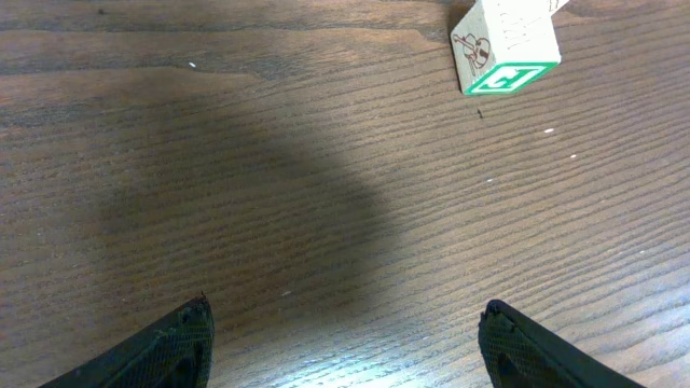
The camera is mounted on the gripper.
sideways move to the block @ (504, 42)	right: 6.2 centimeters
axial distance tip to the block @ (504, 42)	7.8 centimeters
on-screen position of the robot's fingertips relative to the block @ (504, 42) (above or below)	below
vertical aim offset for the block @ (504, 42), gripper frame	up: 6.6 centimeters
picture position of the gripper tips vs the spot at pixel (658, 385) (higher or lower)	higher
